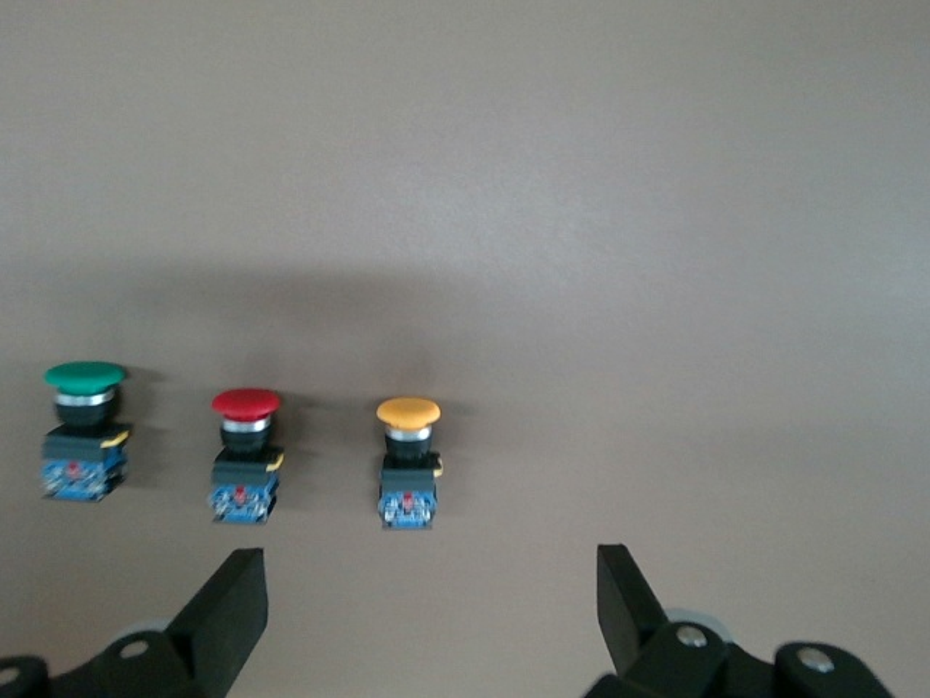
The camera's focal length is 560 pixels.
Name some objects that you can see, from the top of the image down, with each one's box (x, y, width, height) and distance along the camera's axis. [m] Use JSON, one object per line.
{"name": "green push button", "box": [45, 362, 80, 34], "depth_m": 0.324}
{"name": "red push button", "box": [212, 388, 68, 34], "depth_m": 0.343}
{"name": "yellow push button", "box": [376, 397, 64, 35], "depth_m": 0.351}

